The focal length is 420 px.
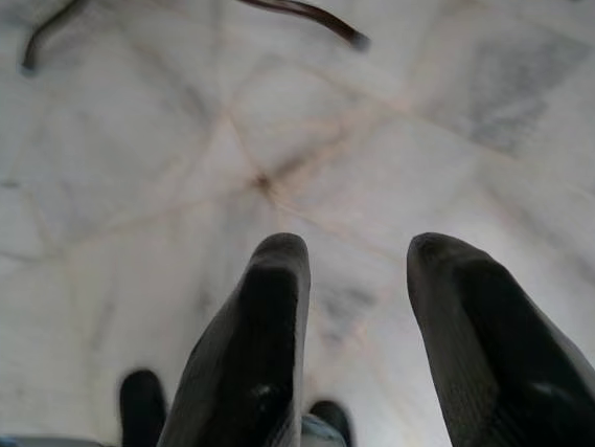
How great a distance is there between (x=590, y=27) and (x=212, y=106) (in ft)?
2.356

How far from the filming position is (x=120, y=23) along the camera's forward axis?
85.3 cm

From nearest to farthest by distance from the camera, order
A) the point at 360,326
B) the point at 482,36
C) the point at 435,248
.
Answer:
the point at 435,248 < the point at 360,326 < the point at 482,36

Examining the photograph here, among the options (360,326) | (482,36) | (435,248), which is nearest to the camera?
(435,248)

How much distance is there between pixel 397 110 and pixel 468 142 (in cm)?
13.3

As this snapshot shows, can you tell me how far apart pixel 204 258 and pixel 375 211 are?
29.2 cm

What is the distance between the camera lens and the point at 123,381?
0.664m

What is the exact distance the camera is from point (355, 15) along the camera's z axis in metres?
0.809

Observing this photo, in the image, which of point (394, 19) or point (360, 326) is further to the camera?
point (394, 19)

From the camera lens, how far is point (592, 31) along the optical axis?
78.8 cm

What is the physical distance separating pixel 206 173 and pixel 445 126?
42.3 centimetres

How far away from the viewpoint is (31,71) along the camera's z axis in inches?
33.41

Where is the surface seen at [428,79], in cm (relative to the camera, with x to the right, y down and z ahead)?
(23.6, -26.0, 76.6)

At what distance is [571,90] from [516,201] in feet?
0.860

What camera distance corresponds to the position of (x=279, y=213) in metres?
0.708

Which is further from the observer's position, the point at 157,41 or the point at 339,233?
the point at 157,41

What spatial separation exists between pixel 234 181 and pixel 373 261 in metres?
0.272

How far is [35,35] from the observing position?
759 mm

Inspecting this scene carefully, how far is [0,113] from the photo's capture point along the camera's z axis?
0.839 m

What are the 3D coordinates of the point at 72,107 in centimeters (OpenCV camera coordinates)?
(-43.6, -22.5, 82.7)

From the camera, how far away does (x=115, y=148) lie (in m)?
0.800

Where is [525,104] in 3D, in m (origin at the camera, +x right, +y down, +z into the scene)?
(0.402, -0.210, 0.745)
